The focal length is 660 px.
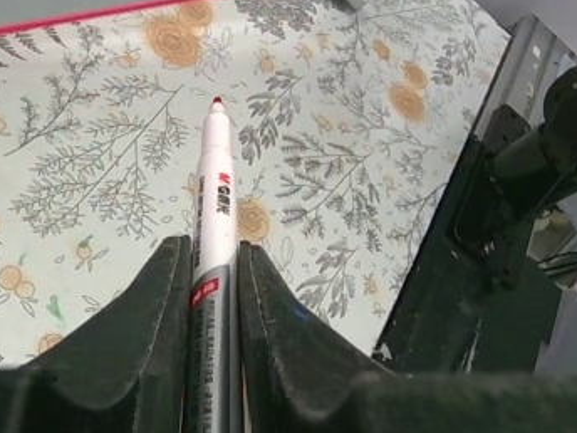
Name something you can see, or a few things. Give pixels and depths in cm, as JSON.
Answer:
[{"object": "marker", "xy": [215, 197], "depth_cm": 15.3}]

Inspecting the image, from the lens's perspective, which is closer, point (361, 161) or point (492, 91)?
point (361, 161)

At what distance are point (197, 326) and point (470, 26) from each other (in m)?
0.660

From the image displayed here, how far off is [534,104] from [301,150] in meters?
0.337

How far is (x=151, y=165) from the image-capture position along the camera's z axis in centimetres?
40.0

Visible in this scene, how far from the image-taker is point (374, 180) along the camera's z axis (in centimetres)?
50.8

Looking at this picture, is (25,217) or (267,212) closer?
(25,217)

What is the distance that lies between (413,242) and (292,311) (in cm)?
41.2

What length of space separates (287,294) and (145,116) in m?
0.326

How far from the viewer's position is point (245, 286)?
4.47 inches

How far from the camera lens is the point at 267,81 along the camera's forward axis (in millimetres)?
490

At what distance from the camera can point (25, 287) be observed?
32.5cm

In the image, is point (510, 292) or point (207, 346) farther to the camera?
point (510, 292)

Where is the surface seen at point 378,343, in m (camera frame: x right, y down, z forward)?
(0.057, 0.082, 0.442)

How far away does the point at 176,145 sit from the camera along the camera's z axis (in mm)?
417

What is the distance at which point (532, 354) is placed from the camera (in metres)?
0.520

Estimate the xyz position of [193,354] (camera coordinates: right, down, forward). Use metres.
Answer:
(-0.016, 0.023, 0.111)

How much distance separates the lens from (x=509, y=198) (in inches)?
22.54
